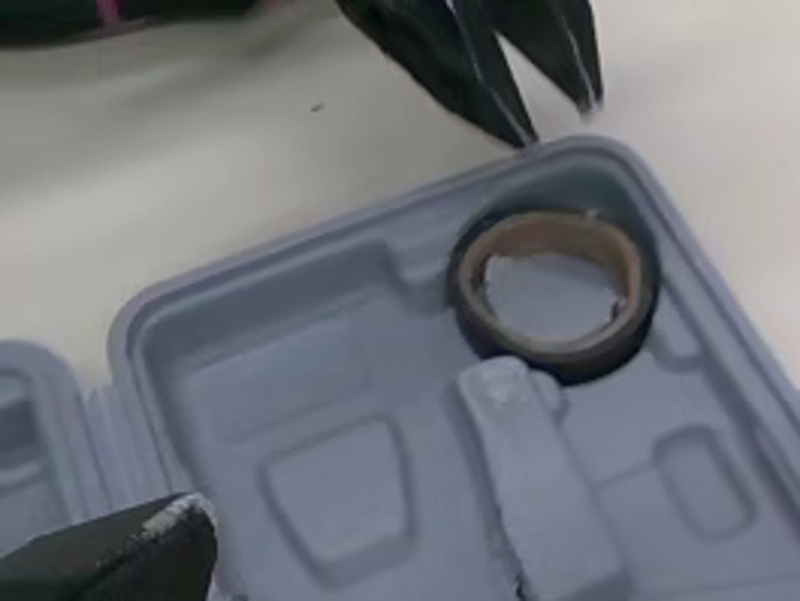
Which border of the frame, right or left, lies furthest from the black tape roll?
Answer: Left.
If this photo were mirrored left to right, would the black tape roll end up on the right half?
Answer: No.
